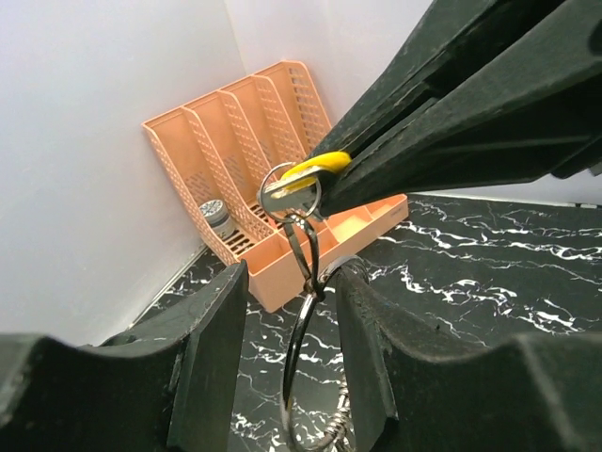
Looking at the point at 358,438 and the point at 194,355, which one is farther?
the point at 358,438

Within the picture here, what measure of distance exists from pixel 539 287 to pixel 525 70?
20.93 inches

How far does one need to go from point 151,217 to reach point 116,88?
0.776ft

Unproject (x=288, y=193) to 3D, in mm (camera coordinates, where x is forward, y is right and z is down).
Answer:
(108, -2, -10)

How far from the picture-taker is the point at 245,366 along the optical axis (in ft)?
1.735

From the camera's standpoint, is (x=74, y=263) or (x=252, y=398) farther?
(x=74, y=263)

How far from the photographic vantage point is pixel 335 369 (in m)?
0.491

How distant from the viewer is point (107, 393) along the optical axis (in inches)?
1.85

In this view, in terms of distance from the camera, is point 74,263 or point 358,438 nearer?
point 358,438

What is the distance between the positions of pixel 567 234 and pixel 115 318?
0.777 meters

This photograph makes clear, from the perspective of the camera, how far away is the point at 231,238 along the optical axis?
789 millimetres

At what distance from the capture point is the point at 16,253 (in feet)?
1.762

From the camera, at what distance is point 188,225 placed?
2.607ft

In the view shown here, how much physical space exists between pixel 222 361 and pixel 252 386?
1.446 ft

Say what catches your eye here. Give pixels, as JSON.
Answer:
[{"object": "larger silver keyring", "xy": [293, 366]}]

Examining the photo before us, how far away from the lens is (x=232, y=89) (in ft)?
2.414

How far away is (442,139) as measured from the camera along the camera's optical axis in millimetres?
99

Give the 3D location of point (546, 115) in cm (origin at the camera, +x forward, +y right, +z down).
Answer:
(10.0, 6.9, -3.1)
